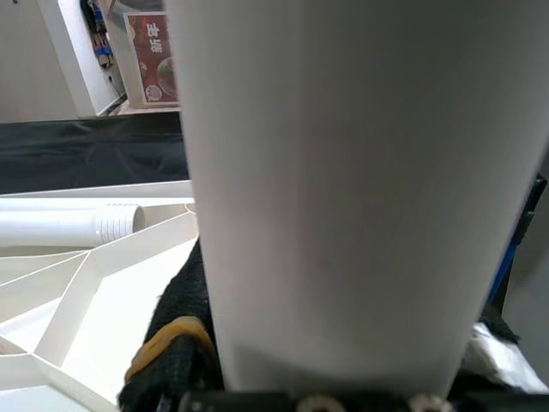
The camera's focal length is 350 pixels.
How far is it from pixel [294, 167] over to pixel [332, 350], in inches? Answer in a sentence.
I get 1.4 in.
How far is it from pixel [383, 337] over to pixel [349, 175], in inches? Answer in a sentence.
I get 1.2 in.
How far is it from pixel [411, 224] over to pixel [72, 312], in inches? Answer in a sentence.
I get 12.1 in.
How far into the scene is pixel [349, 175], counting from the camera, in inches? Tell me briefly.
Looks like 1.9 in.
